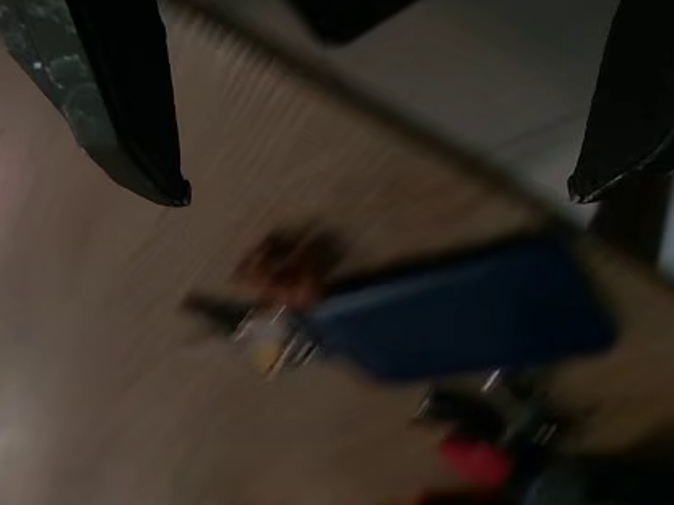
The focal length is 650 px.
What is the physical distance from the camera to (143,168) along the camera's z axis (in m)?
0.088

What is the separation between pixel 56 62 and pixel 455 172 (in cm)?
13.4

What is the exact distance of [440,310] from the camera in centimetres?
23.6

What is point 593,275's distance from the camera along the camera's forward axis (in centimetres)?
21.3

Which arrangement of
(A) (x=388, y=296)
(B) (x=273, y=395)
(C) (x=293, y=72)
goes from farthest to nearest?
(B) (x=273, y=395) > (A) (x=388, y=296) > (C) (x=293, y=72)

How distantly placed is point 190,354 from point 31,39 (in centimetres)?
25.2

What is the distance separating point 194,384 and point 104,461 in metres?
0.205

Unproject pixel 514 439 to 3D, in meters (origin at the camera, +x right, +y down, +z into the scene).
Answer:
(0.088, 0.093, 0.315)

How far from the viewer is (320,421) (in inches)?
13.74

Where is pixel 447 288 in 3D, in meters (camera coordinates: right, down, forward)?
(0.039, 0.013, 0.225)

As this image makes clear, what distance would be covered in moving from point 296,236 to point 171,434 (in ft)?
0.800

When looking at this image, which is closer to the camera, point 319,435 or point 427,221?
point 427,221

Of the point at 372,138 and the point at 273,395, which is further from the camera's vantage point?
the point at 273,395

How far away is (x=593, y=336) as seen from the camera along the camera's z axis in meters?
0.235

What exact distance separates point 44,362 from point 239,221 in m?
0.191

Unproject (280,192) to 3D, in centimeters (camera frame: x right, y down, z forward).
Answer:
(-1.8, -1.9, 20.6)

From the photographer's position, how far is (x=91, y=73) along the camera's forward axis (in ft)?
0.237

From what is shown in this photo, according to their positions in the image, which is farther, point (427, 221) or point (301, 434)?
point (301, 434)

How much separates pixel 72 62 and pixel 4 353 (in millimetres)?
321

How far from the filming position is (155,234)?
0.234 meters

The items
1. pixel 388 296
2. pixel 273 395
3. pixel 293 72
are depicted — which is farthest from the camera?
pixel 273 395

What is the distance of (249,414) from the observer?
361 mm

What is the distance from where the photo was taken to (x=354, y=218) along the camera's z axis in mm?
210
